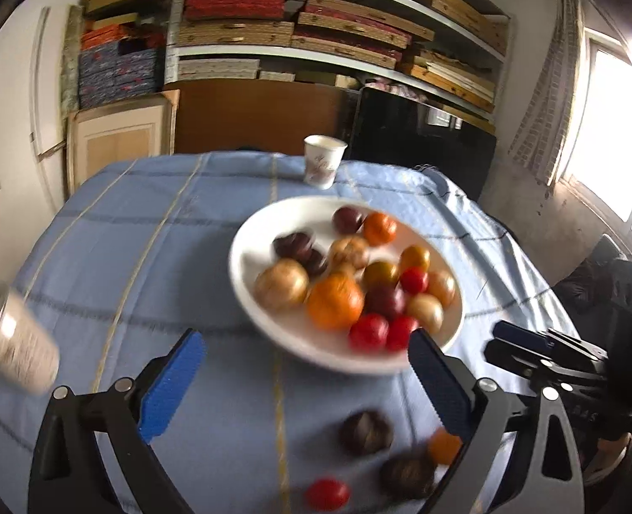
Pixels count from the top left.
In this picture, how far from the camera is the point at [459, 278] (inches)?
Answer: 13.2 inches
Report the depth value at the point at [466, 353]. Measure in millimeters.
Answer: 236 millimeters
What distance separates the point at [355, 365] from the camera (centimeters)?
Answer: 16.9 centimeters
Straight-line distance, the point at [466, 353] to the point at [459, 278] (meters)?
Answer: 0.131 meters
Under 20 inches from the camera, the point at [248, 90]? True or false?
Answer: False
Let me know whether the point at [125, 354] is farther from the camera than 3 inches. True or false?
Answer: True
